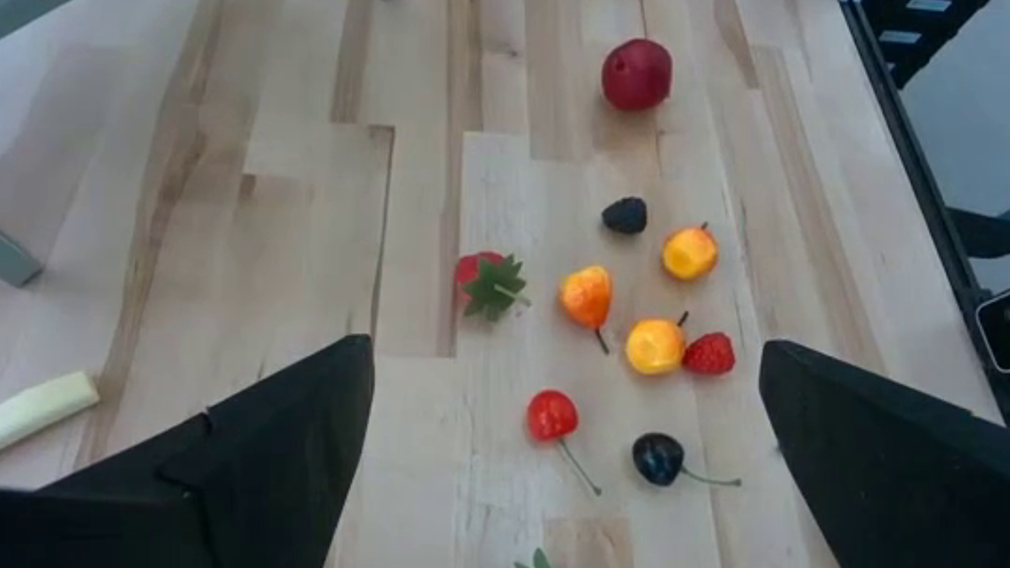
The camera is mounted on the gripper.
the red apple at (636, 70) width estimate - 1.8 inches
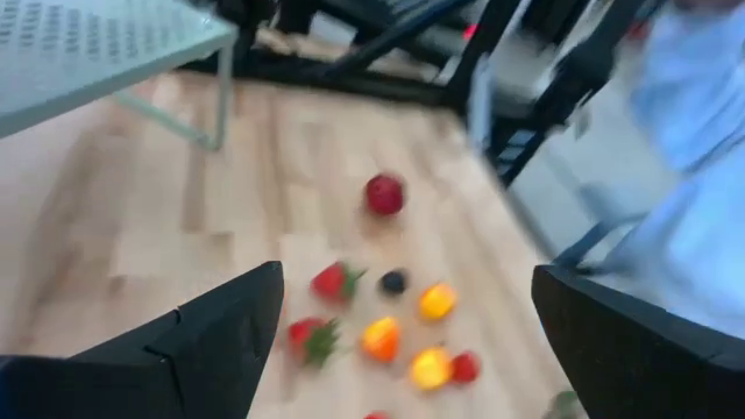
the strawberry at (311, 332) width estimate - 1.4 inches
